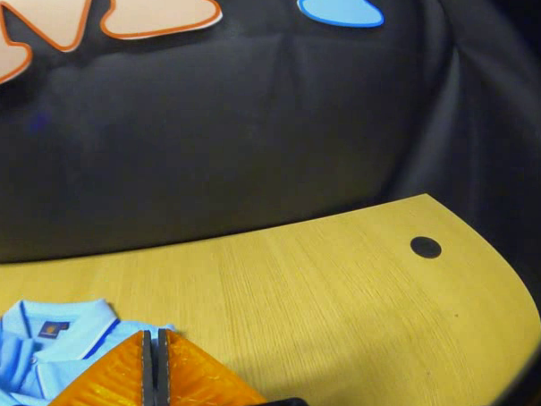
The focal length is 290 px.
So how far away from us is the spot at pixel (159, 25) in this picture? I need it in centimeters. 26.4 centimeters
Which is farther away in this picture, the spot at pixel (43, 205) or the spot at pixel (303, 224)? the spot at pixel (303, 224)
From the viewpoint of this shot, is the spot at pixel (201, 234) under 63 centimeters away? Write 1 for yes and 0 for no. 1
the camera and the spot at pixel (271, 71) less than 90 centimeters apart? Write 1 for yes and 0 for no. 1
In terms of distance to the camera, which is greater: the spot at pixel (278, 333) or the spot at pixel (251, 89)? the spot at pixel (251, 89)
